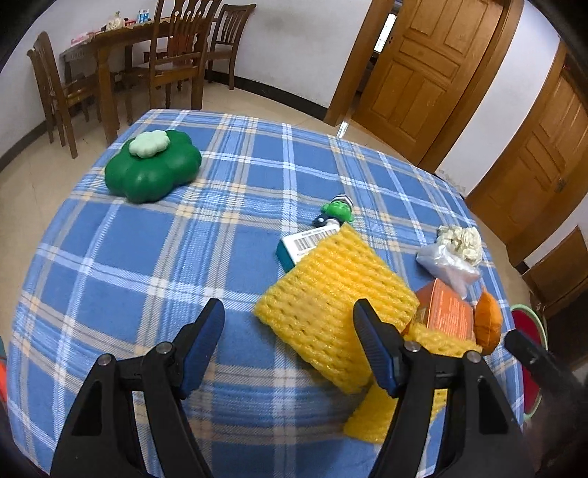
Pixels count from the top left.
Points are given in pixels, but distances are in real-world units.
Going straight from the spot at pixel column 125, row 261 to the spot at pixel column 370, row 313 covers 159 millimetres.
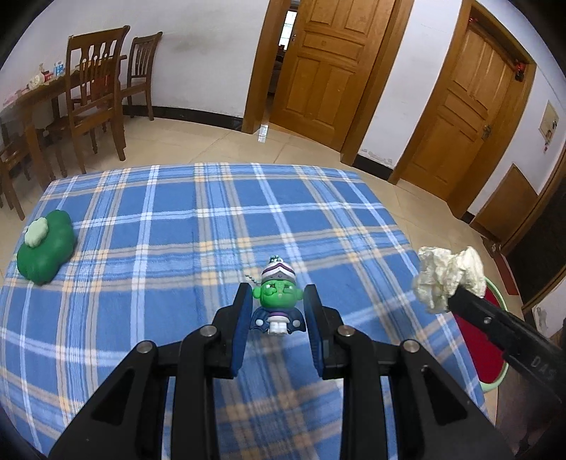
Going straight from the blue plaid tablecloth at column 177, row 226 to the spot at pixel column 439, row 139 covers 2174 millimetres.
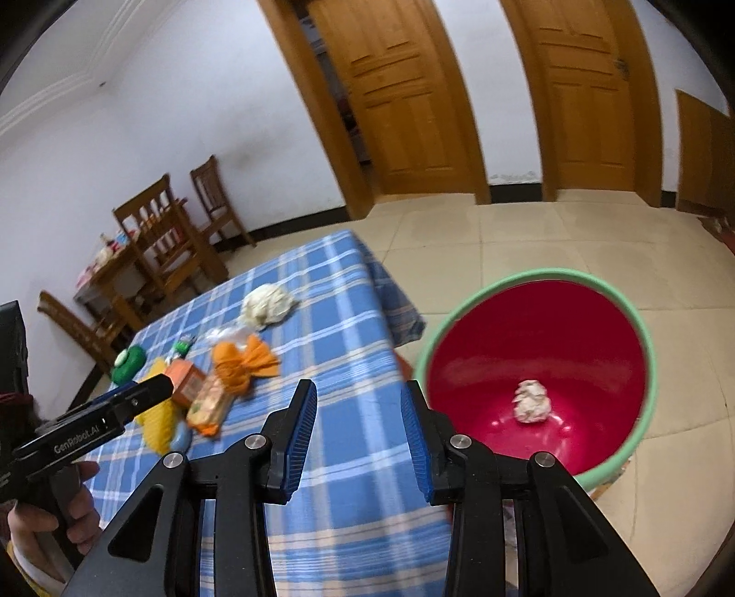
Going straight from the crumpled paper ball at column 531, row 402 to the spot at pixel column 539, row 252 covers 1005 millimetres.
